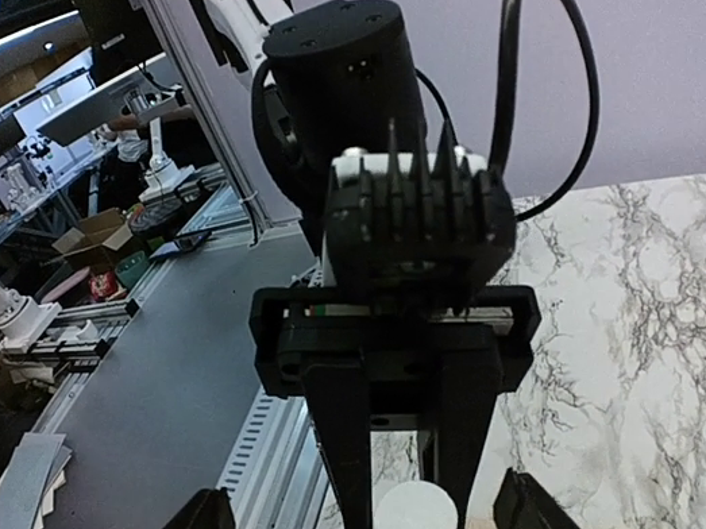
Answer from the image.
Tell me how much more distant the surface at [203, 369] is than the surface at [701, 284].
A) 386 millimetres
B) 781 millimetres
C) 191 millimetres
C) 191 millimetres
What's the spatial distance between the surface at [602, 455] and the surface at [681, 101]?
A) 1148 millimetres
B) 568 millimetres
B) 568 millimetres
Let me know the depth of the surface at [681, 101].
A) 265 millimetres
B) 574 millimetres
B) 574 millimetres
